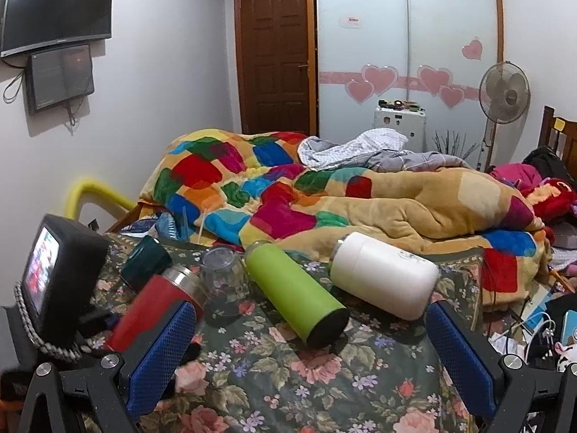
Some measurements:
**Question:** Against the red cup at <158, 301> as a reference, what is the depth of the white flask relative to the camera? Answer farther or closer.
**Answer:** farther

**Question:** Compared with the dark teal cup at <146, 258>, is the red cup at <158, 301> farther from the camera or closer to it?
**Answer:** closer

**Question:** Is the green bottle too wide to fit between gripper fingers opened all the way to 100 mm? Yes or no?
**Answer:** No.

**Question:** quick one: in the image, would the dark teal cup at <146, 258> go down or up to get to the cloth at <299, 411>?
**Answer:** down

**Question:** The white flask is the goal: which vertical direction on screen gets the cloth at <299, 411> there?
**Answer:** up

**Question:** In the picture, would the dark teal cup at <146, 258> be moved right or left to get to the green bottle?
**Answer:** right

